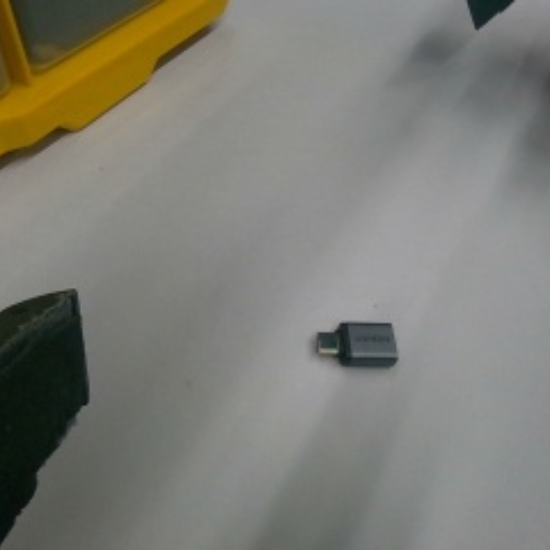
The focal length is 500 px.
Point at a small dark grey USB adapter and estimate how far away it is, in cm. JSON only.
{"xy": [360, 342], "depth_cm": 16.9}
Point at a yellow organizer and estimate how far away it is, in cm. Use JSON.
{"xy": [60, 92], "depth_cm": 19.9}
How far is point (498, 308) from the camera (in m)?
0.20
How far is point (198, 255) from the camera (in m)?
0.19
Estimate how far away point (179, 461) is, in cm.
14.6
